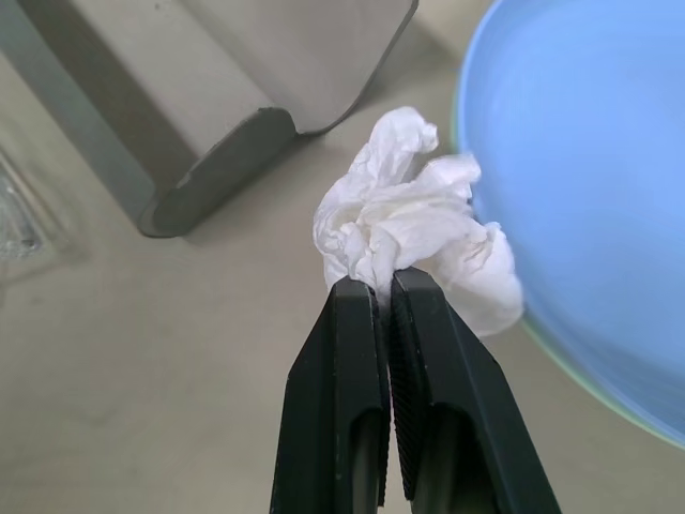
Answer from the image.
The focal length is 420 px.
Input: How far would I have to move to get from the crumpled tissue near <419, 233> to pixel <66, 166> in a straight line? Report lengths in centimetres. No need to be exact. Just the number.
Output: 13
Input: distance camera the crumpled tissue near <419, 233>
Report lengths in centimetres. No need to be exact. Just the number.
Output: 10
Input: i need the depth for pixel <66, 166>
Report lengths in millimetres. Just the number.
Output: 152
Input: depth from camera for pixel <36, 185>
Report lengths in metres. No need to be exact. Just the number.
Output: 0.15
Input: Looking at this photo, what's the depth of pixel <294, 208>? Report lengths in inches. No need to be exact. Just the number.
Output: 6
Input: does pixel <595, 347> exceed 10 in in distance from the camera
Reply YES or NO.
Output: NO
